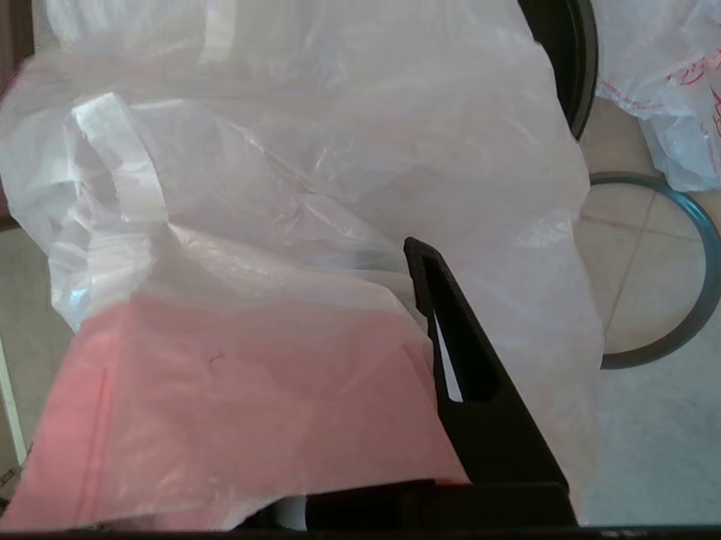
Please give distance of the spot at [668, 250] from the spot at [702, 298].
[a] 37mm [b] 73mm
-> b
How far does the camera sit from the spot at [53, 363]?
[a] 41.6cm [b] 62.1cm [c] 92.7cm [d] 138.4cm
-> c
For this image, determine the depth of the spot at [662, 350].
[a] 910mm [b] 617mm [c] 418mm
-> b
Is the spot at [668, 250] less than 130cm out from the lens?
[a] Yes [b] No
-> a
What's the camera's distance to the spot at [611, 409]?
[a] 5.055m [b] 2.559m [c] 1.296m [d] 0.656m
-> d
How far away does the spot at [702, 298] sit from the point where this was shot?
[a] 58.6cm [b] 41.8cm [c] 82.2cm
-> a
